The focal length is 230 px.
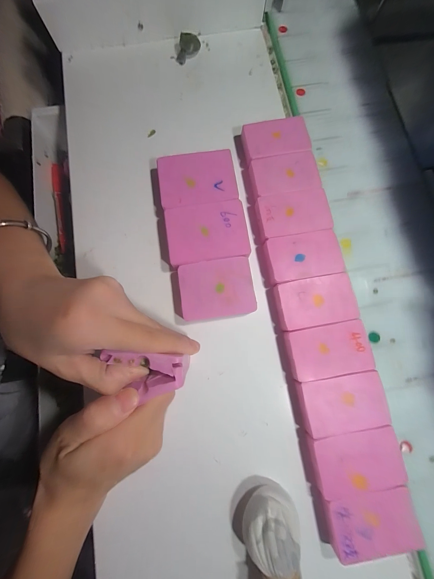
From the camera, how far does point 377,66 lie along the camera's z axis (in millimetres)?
294

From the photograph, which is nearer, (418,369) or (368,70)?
(418,369)

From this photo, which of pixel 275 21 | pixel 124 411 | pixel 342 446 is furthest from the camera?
pixel 275 21

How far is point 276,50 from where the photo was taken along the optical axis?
28.3 centimetres

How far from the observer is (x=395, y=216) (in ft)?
0.777

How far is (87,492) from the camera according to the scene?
0.150 meters

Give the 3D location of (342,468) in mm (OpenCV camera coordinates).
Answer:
(103, 147, 187)

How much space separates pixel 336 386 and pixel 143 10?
445 millimetres

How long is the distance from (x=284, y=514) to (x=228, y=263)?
206mm

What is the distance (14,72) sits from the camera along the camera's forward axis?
14.40 inches

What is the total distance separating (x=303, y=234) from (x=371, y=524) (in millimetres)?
246

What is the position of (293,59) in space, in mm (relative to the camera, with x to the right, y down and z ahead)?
(92, -277, 273)

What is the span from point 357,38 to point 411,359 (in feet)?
1.256

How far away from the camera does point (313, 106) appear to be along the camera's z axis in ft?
0.854

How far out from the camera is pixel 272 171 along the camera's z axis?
9.18 inches

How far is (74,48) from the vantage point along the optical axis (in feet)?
0.904

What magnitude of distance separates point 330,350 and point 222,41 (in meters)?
0.392

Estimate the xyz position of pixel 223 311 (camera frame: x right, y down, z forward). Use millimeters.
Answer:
(6, 20, 207)

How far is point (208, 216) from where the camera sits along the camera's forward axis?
0.221 m

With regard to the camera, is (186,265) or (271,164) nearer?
(186,265)

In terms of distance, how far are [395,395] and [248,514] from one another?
6.39 inches

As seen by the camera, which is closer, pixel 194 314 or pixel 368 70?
pixel 194 314

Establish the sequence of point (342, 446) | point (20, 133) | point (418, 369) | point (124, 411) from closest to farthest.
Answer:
point (124, 411) < point (342, 446) < point (418, 369) < point (20, 133)
